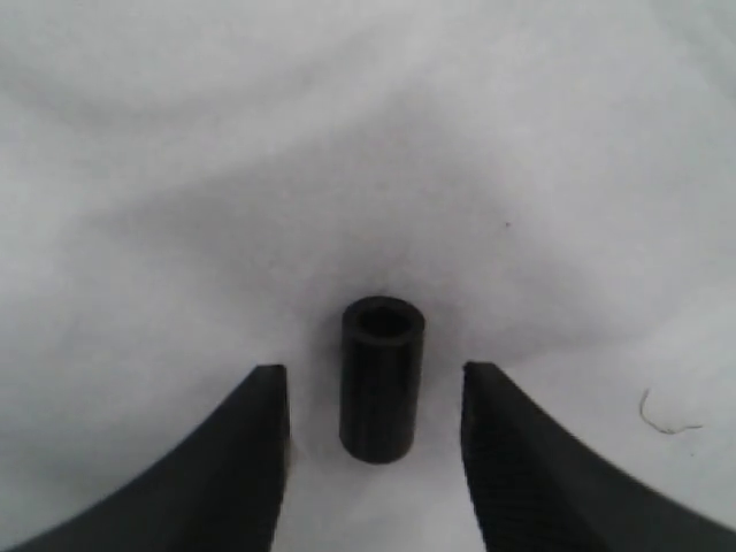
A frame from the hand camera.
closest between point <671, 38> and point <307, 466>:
point <671, 38>
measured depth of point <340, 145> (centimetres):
12.0
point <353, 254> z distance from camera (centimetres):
13.2
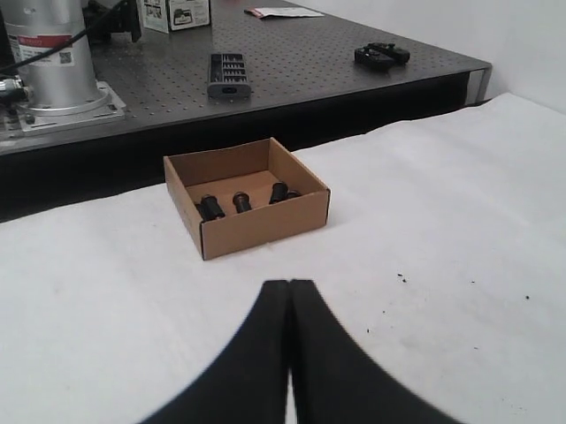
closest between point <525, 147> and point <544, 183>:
point <544, 183>
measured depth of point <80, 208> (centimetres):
52.1
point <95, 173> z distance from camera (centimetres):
58.8
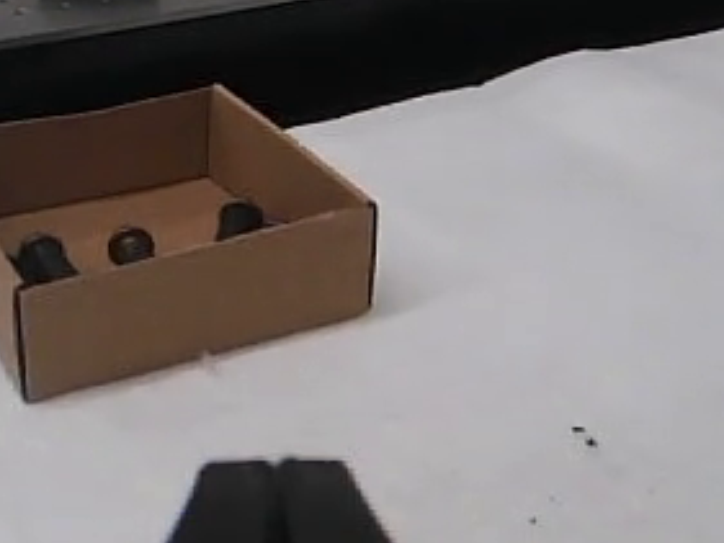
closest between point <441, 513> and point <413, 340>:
point <441, 513>
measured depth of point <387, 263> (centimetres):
56.4
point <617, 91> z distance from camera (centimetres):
76.1
